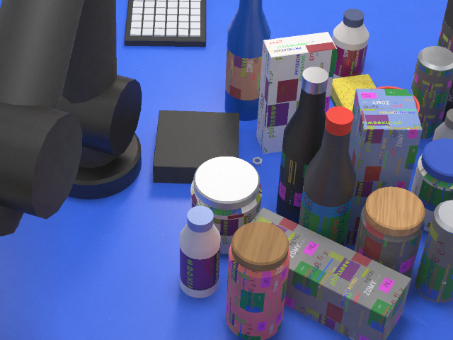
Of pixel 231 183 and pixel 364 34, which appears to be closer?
pixel 231 183

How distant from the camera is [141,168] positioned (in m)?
1.27

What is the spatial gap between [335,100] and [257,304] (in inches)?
17.61

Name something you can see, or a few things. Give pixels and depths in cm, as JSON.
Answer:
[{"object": "box", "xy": [340, 284], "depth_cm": 105.2}, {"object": "jar", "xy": [257, 280], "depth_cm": 99.2}]

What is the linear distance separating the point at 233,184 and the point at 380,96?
0.20m

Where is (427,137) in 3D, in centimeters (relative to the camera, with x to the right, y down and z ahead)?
(28.9, -4.6, 132.6)

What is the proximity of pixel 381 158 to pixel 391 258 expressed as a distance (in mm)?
117

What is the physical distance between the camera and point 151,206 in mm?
1224

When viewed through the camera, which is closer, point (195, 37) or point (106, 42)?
point (106, 42)

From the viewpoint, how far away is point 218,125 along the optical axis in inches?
50.94

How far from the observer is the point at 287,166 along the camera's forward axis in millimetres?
1142

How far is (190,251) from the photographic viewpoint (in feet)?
3.48

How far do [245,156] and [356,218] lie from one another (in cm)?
21.6

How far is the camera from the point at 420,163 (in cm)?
116.4

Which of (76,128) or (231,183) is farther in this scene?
(231,183)

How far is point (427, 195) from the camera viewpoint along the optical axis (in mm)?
1160

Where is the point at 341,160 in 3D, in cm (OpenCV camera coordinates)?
(13.0, -1.1, 104.3)

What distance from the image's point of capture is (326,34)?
3.998 feet
